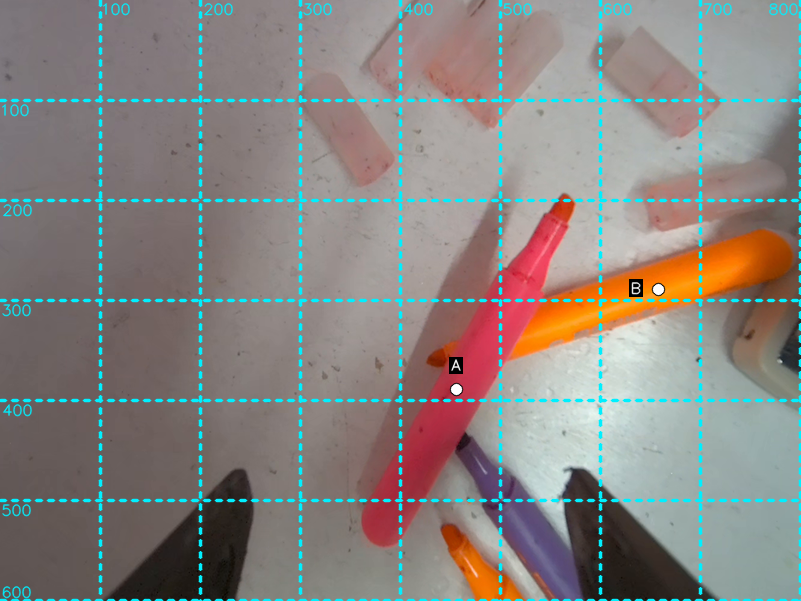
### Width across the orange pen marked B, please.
The span of the orange pen marked B from edge to edge is 1.5 cm.

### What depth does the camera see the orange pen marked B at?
The depth of the orange pen marked B is 12.9 cm.

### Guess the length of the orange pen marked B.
The span of the orange pen marked B along its longest direction is 9.0 cm.

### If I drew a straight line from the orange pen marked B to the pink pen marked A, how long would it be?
The segment joining the orange pen marked B and the pink pen marked A has a length of 7.1 cm.

